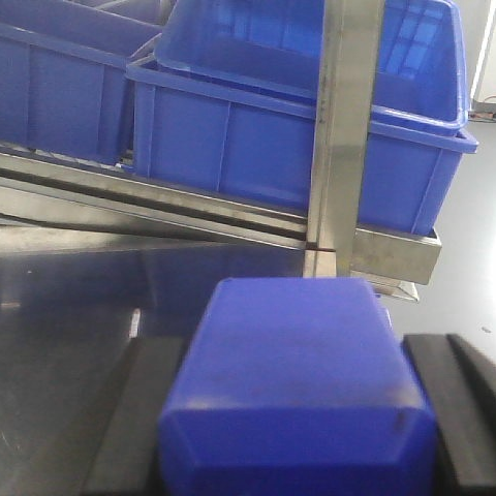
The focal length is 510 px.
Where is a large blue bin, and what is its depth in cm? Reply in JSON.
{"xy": [298, 398], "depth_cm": 7.8}
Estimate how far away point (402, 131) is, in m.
0.691
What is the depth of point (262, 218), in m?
0.733
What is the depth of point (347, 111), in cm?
62.4
